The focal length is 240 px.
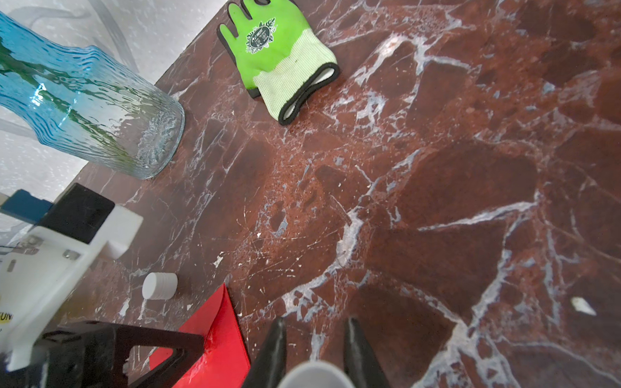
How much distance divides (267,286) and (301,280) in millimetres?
32

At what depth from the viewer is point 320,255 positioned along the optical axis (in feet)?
0.584

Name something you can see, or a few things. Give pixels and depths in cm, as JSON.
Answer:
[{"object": "white ribbed cap", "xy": [159, 285], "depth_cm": 23.4}, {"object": "white glue stick", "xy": [313, 381], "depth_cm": 6.5}]

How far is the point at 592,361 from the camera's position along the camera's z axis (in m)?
0.100

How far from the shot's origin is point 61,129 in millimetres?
259

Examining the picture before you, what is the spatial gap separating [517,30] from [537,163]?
0.294 feet

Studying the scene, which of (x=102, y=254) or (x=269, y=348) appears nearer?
(x=269, y=348)

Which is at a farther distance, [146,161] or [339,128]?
[146,161]

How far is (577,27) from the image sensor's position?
0.138m

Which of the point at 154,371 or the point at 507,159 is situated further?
the point at 154,371

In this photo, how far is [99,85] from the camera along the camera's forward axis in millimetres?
268

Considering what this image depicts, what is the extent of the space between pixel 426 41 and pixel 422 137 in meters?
0.080

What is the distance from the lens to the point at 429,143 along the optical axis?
0.162m

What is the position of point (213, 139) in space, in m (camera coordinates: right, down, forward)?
(-0.121, -0.064, 0.299)

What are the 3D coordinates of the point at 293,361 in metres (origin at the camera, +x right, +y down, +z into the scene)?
(-0.012, 0.106, 0.162)

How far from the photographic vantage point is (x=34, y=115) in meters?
0.253

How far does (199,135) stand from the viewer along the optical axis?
12.48 inches

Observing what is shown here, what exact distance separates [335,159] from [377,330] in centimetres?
11.8
